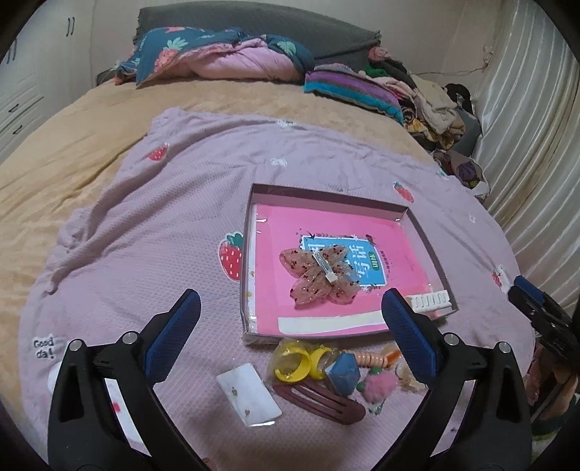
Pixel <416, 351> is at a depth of 69 millimeters.
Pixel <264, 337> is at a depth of 189 millimeters.
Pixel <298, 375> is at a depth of 183 millimeters.
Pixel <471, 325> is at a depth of 273 millimeters.
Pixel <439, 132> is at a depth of 1361 millimeters.
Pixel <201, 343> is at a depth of 198 millimeters.
